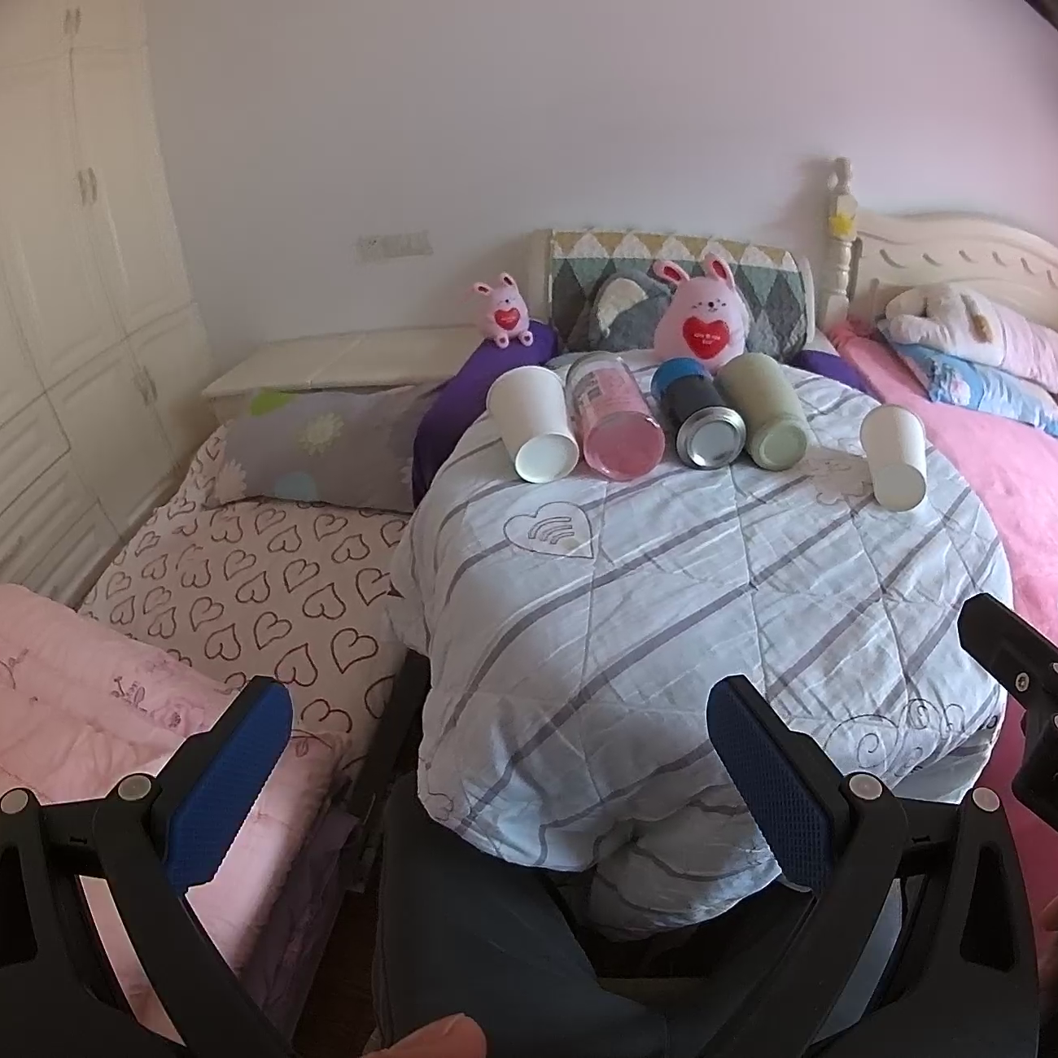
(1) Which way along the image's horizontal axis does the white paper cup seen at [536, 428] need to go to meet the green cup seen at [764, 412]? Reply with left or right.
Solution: Right
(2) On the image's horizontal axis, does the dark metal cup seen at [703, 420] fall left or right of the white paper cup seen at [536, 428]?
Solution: Right
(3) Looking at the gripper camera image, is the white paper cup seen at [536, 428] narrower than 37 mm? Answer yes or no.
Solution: No
